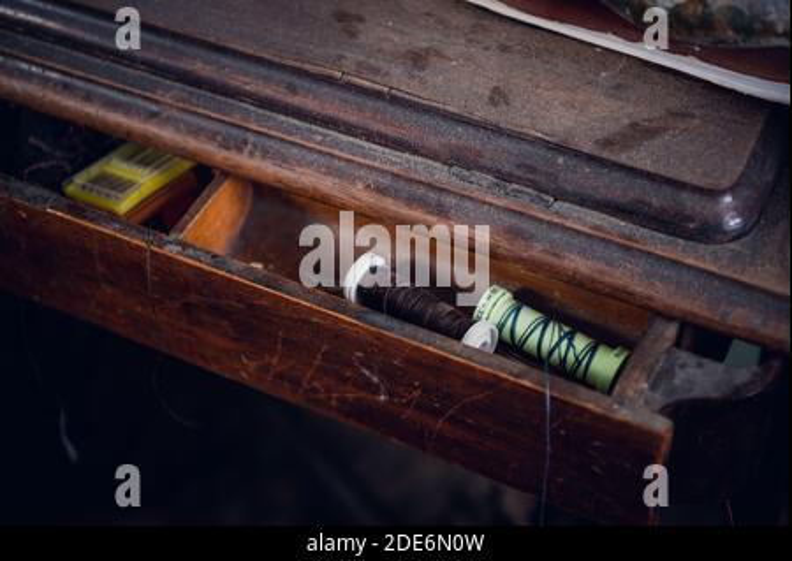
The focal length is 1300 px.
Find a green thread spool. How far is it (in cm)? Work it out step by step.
Position in the image: (551, 340)
Opposite edges: (479, 301), (615, 375)
Span in the image = √((615 − 479)² + (375 − 301)²) = 155 px
Physical span ≈ 5.5 cm
Distance = focal length × physical span ÷ span in the image = 1300 × 5.5 ÷ 155 = 46.1 cm
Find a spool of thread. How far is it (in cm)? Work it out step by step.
Position in the image: (412, 303)
Opposite edges: (347, 271), (497, 343)
Span in the image = √((497 − 347)² + (343 − 271)²) = 166 px
Physical span ≈ 6.1 cm
Distance = focal length × physical span ÷ span in the image = 1300 × 6.1 ÷ 166 = 47.8 cm
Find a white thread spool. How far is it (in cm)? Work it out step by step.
Position in the image: (381, 268)
Opposite edges: (349, 268), (497, 345)
Span in the image = √((497 − 349)² + (345 − 268)²) = 167 px
Physical span ≈ 6.2 cm
Distance = focal length × physical span ÷ span in the image = 1300 × 6.2 ÷ 167 = 48.3 cm
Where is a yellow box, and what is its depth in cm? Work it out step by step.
Position in the image: (125, 178)
Opposite edges: (66, 194), (192, 162)
Span in the image = √((192 − 66)² + (194 − 162)²) = 130 px
Physical span ≈ 5.3 cm
Distance = focal length × physical span ÷ span in the image = 1300 × 5.3 ÷ 130 = 53.0 cm
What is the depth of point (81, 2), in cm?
52.0
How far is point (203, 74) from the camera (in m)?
0.50
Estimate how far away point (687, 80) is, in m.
0.49
